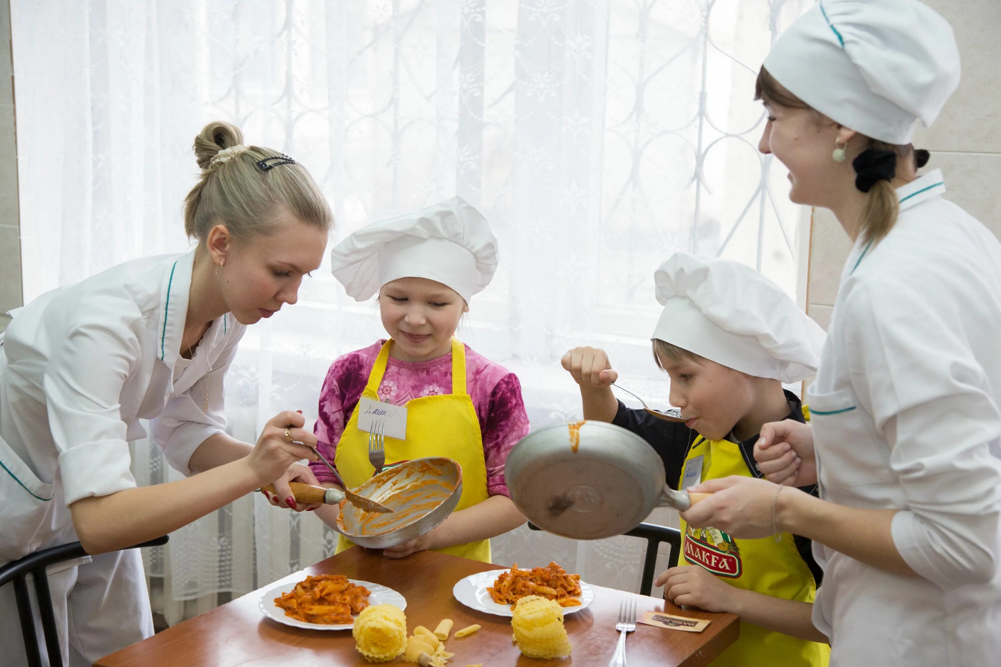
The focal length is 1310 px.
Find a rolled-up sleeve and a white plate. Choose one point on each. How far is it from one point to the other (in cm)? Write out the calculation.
Rolled-up sleeve: at (90, 408), depth ≈ 206.3 cm
White plate: at (295, 623), depth ≈ 195.5 cm
Difference in the image plane ≈ 46.2 cm
Depth difference = 206.3 - 195.5 = 10.8 cm
Total distance = sqrt(difference in the image plane^2 + depth difference^2) = sqrt(46.2^2 + 10.8^2) = 47.4 cm
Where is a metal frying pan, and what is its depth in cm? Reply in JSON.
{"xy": [589, 479], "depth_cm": 182.7}
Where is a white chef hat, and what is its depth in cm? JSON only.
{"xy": [736, 319], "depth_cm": 214.5}
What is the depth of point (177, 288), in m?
2.214
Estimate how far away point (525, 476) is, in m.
1.838
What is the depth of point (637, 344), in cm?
302.6
